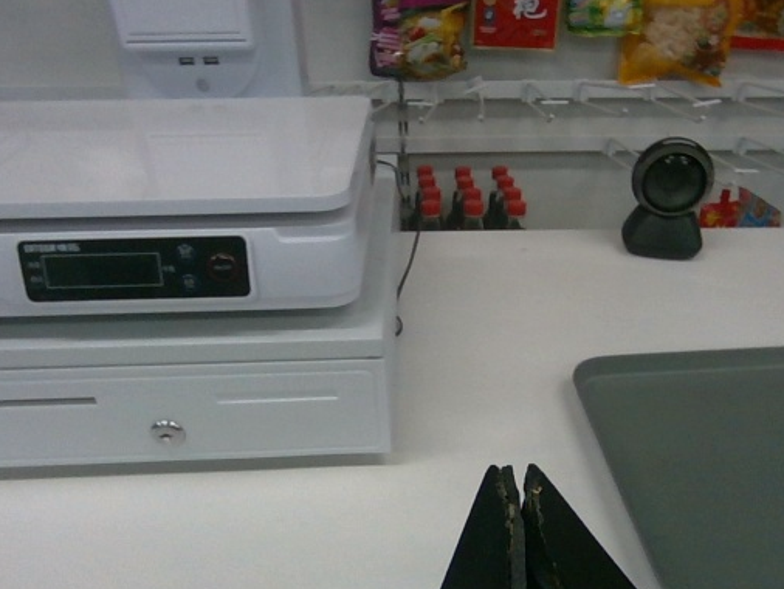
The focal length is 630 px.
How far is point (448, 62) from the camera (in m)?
1.041
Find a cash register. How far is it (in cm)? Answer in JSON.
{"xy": [163, 258], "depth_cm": 35.5}
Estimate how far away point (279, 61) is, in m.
0.632
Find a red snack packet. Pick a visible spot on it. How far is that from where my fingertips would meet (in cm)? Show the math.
Where the fingertips would meet: pixel (509, 489), depth ~ 10.0 cm
Red snack packet: pixel (515, 3), depth ~ 102.3 cm
Ahead = object depth - fingertip depth = 102.3 - 10.0 = 92.3 cm
Right of the fingertips ~ 9.0 cm
Down from the fingertips ~ -58.9 cm
Total distance = sqrt(ahead**2 + right**2 + down**2) = sqrt(92.3**2 + 9.0**2 + (-58.9)**2) = 109.9 cm
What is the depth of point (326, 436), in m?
0.420
